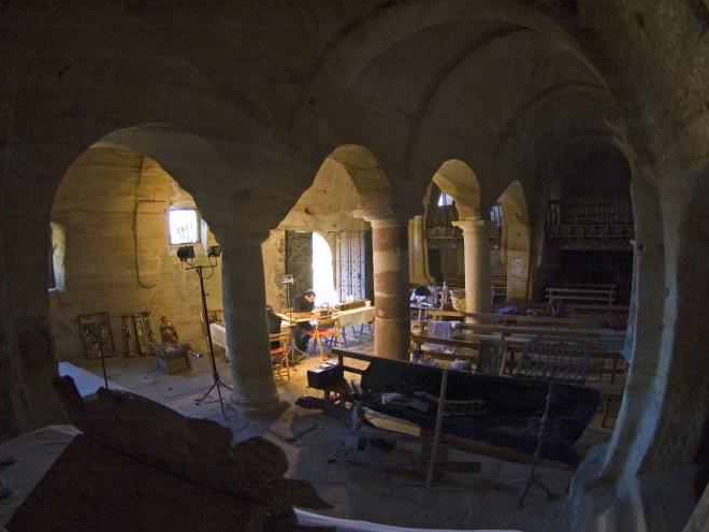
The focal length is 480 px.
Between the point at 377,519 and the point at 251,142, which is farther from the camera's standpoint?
the point at 251,142

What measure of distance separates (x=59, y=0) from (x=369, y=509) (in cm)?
525

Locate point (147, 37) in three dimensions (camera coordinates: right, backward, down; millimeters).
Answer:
(-1962, -4433, -2168)

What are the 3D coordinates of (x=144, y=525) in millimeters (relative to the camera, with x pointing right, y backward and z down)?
(-765, -1699, 942)

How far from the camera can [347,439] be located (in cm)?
569

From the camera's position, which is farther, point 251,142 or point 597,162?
point 597,162

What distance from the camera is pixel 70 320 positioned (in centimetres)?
1034

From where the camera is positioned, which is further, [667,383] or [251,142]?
[251,142]

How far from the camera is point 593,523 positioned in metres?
3.37

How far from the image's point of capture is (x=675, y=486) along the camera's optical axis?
3.15 meters

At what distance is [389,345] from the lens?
8775mm

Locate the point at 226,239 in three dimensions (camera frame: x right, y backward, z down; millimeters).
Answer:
(-1765, -6472, -368)

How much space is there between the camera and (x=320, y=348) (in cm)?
1114

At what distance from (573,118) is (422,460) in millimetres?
10767

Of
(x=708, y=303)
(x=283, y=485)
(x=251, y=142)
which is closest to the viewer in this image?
(x=283, y=485)

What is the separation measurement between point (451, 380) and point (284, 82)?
13.2ft

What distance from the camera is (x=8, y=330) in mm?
3827

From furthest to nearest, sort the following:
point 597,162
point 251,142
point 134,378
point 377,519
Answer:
1. point 597,162
2. point 134,378
3. point 251,142
4. point 377,519

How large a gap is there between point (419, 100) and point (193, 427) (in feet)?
24.3

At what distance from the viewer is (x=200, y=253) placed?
39.3ft

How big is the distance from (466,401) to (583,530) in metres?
2.09

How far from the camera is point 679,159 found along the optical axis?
3.18 metres

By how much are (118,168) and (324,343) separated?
663 cm
